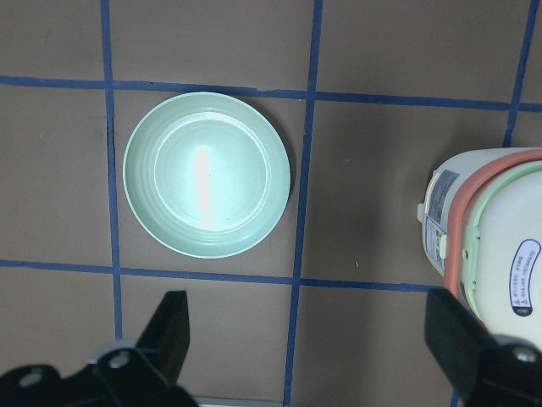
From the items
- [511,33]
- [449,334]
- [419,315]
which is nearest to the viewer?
[449,334]

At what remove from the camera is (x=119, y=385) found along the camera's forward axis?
9.5cm

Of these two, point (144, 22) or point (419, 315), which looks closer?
point (144, 22)

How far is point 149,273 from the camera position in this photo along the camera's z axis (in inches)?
20.31

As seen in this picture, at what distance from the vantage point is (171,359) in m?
0.12

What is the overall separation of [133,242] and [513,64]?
1.692 ft

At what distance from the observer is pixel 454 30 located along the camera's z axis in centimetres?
45.6

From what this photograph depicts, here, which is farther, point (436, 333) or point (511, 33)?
point (511, 33)

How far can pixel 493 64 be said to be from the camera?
1.515 ft

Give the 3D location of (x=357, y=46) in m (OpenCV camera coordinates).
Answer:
(0.098, -0.184, 0.461)

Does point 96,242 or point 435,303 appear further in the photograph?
point 96,242

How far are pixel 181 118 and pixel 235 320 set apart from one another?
271mm

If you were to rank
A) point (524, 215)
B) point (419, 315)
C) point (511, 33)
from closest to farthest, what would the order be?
point (524, 215), point (511, 33), point (419, 315)

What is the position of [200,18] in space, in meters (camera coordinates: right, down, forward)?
(-0.087, -0.216, 0.459)

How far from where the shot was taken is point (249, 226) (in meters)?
0.50

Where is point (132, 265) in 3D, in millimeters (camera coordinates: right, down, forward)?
(-187, 83, 515)

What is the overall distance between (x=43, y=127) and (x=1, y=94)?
0.06 m

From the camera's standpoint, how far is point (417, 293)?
0.51 m

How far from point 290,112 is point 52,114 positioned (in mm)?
293

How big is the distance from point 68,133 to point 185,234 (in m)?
0.19

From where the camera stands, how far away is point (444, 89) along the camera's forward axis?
1.533ft

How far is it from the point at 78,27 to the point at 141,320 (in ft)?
1.24

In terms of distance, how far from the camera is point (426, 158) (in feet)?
1.58
